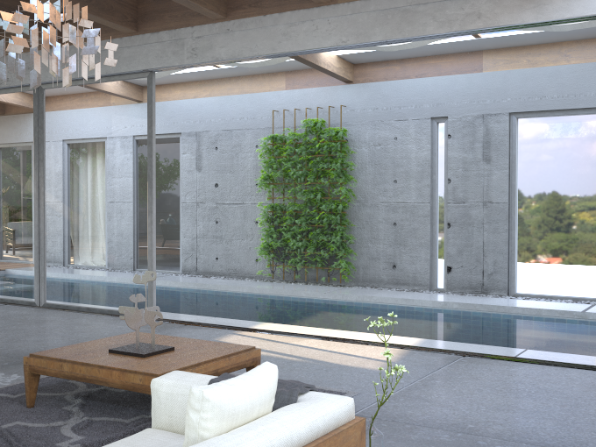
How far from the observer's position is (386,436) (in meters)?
4.40

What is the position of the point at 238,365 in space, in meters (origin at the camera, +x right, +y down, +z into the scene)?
(-0.38, 0.90, 4.93)

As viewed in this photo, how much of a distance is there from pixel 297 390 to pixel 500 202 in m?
8.12

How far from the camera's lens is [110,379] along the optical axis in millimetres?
4428

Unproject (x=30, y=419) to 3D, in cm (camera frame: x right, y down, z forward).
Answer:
(-159, 117, 454)

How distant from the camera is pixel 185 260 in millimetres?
13489

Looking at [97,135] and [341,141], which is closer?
[97,135]

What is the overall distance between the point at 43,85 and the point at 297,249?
469 cm

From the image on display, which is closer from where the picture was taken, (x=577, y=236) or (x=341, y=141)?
(x=577, y=236)

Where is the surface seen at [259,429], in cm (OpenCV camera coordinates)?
(-13, 72, 272)

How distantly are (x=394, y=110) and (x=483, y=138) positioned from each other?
1379 millimetres

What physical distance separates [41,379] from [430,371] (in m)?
2.94

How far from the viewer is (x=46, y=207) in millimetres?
9334

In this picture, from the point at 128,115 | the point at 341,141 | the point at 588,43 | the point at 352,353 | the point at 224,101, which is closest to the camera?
the point at 352,353

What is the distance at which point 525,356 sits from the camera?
672cm

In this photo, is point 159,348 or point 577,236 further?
point 577,236

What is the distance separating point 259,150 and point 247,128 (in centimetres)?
62

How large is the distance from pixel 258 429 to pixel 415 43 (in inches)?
322

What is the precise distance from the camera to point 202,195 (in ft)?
43.5

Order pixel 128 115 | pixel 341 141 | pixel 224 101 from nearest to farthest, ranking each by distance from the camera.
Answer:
1. pixel 128 115
2. pixel 341 141
3. pixel 224 101

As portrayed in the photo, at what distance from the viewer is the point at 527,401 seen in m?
5.20

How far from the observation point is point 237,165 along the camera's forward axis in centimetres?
1289

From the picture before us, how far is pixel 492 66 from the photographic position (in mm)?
10864
